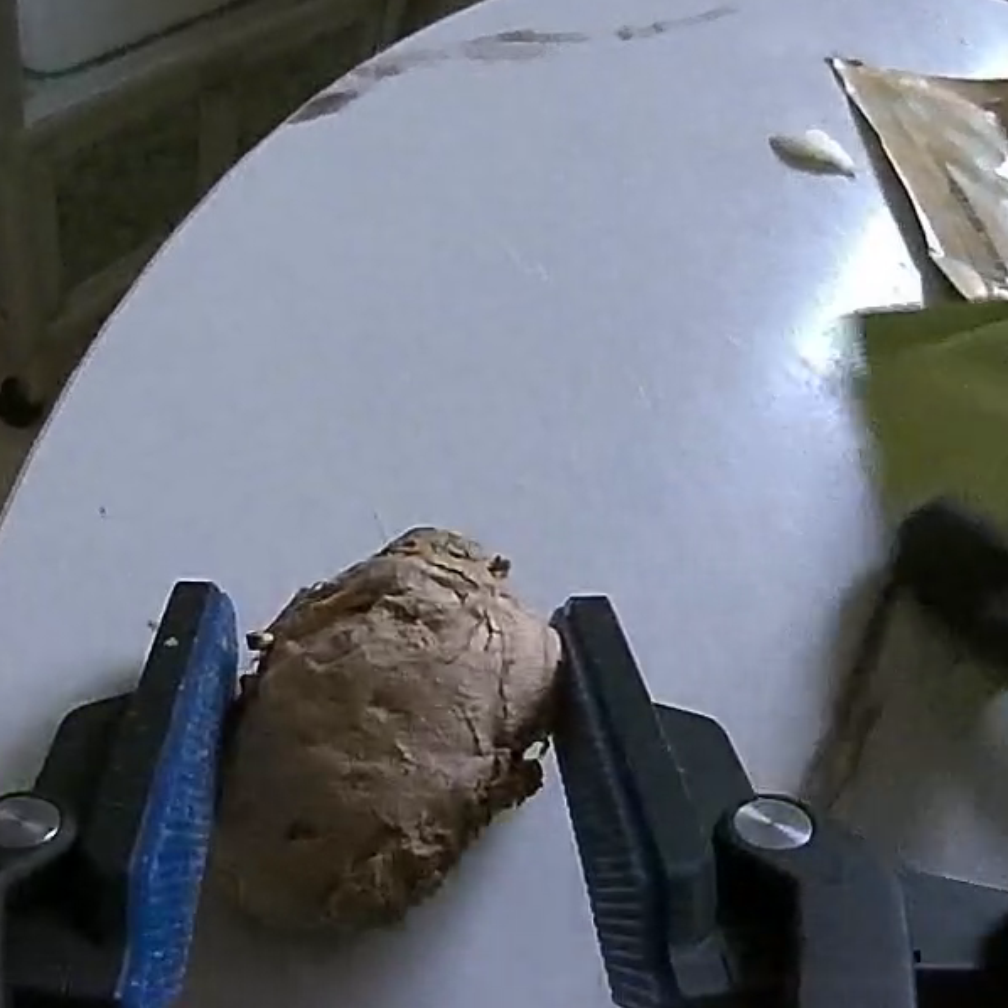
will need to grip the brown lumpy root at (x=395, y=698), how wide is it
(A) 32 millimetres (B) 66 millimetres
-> (A) 32 millimetres
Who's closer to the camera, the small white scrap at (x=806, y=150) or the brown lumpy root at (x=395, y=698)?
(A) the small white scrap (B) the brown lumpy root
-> (B) the brown lumpy root
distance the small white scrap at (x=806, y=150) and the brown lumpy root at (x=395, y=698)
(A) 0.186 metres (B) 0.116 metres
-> (A) 0.186 metres
